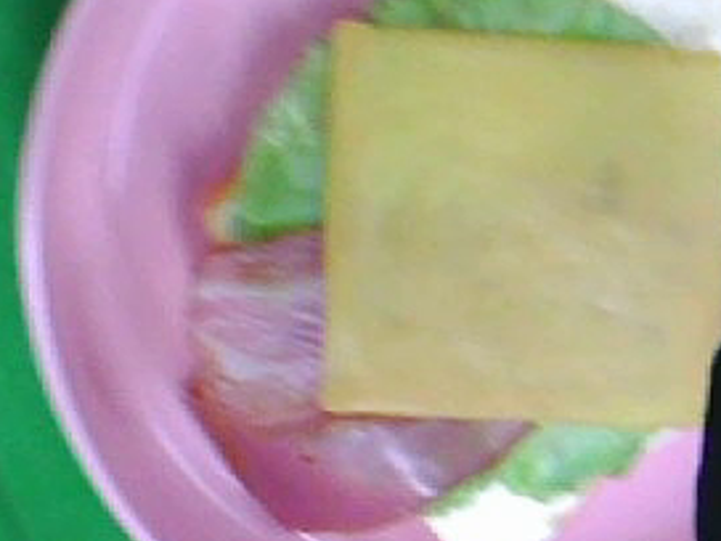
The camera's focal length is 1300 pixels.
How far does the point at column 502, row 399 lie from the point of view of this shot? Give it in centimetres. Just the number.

29.1

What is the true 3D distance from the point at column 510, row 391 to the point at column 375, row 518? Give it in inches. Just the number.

1.6

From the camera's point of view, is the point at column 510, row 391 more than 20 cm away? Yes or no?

yes

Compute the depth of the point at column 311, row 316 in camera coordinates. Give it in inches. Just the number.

11.2

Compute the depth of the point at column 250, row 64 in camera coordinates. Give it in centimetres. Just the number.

29.2

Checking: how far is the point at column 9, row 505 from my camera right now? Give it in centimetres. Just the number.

31.4

